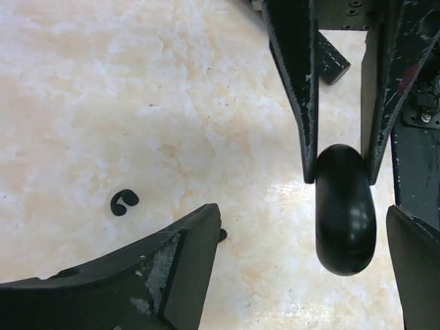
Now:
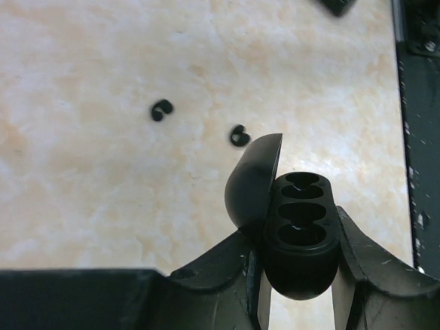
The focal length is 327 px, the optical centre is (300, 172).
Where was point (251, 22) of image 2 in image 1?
[232, 92]
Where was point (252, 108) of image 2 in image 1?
[230, 194]
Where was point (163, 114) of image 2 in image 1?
[126, 207]
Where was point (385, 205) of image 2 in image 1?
[376, 304]
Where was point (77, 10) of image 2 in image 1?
[31, 81]
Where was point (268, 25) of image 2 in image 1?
[252, 95]
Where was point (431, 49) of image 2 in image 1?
[426, 120]
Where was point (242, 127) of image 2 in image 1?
hidden
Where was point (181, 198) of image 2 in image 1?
hidden
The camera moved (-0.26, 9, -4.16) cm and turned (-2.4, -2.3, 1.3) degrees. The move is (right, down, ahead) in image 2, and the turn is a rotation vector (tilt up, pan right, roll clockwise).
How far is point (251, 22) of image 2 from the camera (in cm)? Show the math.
Match in image 1: (232, 92)
Lens distortion: small
Corrected for the turn = (232, 92) rotated by (2.4, 2.3, -1.3) degrees = (243, 79)
Parallax in y = 79 - 22 = 57 px
Pixels from centre = 79 - 172 = -93 px
Depth = (focal length * move down - pixels from centre * move ahead) / parallax = (327 * 9 - (-93) * (-4.16)) / 57 = (2943 - 386.88) / 57 = 2556.12 / 57 = 44.8 cm
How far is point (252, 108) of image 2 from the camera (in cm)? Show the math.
Match in image 1: (230, 194)
Lens distortion: small
Corrected for the turn = (230, 194) rotated by (2.4, 2.3, -1.3) degrees = (244, 182)
Parallax in y = 182 - 108 = 74 px
Pixels from centre = 182 - 172 = 10 px
Depth = (focal length * move down - pixels from centre * move ahead) / parallax = (327 * 9 - 10 * (-4.16)) / 74 = (2943 - (-41.6)) / 74 = 2984.6 / 74 = 40.3 cm
